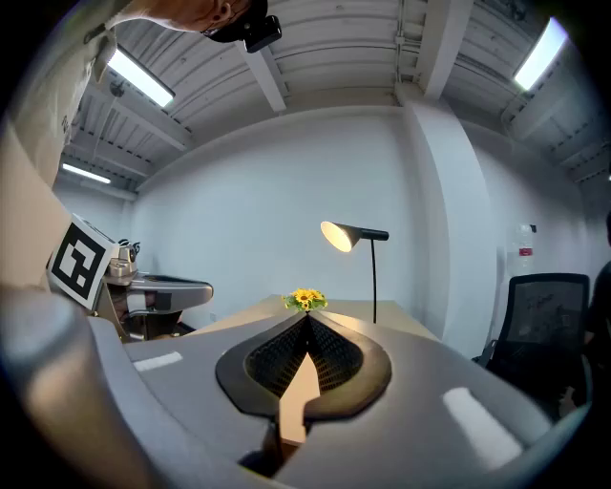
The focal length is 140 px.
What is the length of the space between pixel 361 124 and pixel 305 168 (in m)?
0.800

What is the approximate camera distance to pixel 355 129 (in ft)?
4.043

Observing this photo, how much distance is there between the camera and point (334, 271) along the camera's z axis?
1129 millimetres

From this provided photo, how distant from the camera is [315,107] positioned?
1264 mm

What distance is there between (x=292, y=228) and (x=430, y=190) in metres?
1.220

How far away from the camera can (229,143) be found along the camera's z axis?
1531 millimetres

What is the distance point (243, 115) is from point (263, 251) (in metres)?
1.818

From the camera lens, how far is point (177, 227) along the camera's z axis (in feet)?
5.312

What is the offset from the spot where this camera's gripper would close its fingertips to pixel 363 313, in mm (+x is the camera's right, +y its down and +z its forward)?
(342, 388, 674)

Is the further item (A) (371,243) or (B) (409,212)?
(B) (409,212)

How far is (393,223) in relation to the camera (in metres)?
1.086

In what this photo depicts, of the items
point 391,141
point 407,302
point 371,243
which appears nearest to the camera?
point 371,243

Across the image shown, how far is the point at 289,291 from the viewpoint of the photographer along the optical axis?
3.907ft

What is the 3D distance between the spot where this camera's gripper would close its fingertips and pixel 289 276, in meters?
1.137

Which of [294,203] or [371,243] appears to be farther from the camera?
[294,203]

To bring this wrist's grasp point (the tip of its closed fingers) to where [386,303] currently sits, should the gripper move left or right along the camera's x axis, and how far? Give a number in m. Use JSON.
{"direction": "right", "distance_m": 0.593}

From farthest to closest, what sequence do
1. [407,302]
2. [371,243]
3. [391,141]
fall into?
[391,141] → [407,302] → [371,243]

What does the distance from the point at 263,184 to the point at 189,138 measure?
1.891 metres

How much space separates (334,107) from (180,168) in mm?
2400

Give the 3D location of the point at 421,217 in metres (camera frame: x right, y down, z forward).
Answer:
(0.979, -0.200, 1.042)

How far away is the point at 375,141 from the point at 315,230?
1.079 metres

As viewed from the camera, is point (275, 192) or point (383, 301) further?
point (275, 192)

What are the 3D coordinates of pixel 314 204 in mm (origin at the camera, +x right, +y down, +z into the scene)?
(61, -312, 1234)

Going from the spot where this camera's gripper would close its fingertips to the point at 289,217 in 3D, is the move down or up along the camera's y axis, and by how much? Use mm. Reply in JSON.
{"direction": "up", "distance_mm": 261}

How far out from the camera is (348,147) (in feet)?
4.029

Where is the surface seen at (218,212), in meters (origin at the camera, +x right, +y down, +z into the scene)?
(-1.003, -0.315, 1.450)

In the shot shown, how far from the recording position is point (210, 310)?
135.7cm
